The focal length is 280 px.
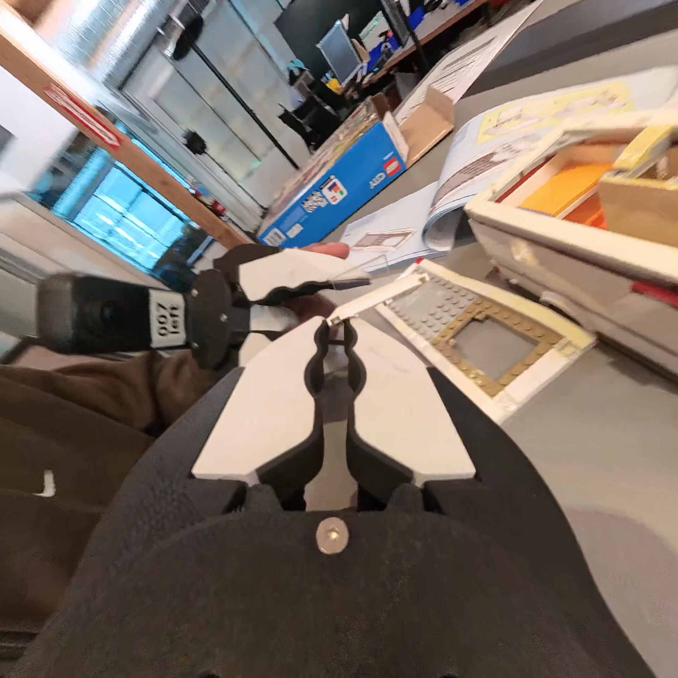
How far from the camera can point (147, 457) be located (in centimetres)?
6.7

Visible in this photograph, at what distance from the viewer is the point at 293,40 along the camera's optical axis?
4.195 m

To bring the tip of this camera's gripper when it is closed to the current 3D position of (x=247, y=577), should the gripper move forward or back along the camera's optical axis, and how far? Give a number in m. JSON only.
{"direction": "back", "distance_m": 0.099}

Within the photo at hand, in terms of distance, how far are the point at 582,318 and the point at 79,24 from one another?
16.876 feet

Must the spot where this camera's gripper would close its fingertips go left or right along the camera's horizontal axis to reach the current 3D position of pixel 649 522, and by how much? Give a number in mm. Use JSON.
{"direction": "right", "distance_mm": 113}

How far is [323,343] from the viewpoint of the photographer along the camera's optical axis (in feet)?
0.401

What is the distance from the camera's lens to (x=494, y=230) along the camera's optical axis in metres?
0.153

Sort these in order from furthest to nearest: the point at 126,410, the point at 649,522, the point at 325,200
1. the point at 325,200
2. the point at 126,410
3. the point at 649,522

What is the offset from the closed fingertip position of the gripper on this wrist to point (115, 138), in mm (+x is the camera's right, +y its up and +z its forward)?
(-1725, 1543, 2054)

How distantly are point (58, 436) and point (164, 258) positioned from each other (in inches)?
185.86

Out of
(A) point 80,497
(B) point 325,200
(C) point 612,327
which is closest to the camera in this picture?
(C) point 612,327

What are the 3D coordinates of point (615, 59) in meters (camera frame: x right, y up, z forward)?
(0.243, 0.245, 0.250)

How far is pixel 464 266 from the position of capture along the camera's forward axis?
0.775ft

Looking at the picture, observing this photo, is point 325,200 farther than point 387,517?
Yes

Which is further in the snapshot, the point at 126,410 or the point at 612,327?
the point at 126,410

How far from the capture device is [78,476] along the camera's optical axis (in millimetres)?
226

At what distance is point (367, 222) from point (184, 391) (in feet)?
1.066

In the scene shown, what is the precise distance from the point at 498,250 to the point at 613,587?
154 millimetres

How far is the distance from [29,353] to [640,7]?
111.0 centimetres

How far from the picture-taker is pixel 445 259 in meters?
0.256

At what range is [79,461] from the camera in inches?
9.23

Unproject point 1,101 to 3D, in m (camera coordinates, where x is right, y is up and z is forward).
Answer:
(-3.256, 2.291, 2.745)

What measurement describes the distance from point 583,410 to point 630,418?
15mm

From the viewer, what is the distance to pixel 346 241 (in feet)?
1.366

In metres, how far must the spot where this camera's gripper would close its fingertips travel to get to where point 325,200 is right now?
0.375

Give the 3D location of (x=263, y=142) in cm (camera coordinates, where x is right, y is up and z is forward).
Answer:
(-131.9, 343.9, 497.8)

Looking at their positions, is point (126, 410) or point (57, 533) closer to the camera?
point (57, 533)
